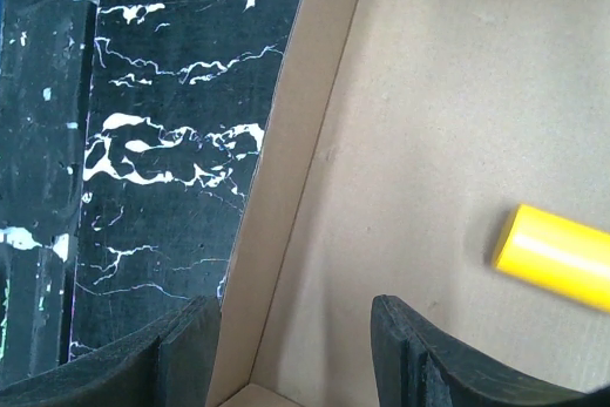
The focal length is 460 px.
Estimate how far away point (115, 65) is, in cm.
26.6
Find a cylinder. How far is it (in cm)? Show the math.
Pixel: (580, 260)
Edge pixels: (569, 298), (594, 229)
Size in pixels = √((594 - 569)² + (298 - 229)²) = 73 px
True size ≈ 3.0 cm
Depth = focal length · true size / size in pixels = 460 · 3.0 / 73 = 18.9 cm
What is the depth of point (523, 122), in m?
0.21
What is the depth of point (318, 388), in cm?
22.7
